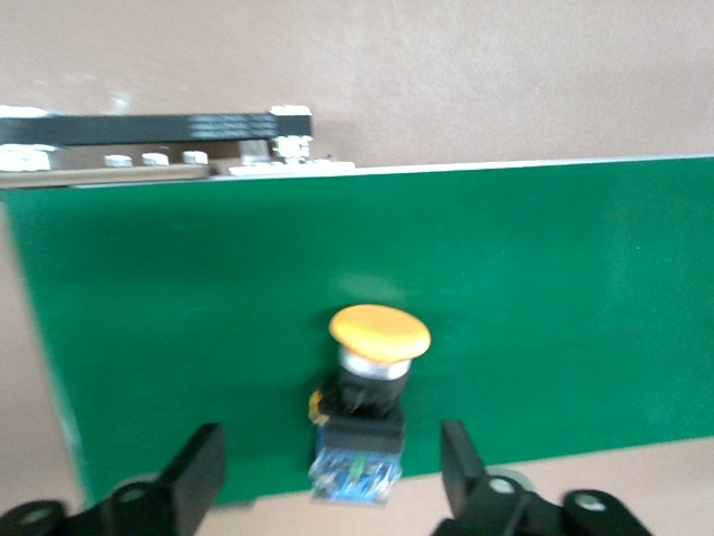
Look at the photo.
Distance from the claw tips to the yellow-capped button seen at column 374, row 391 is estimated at 25 mm.
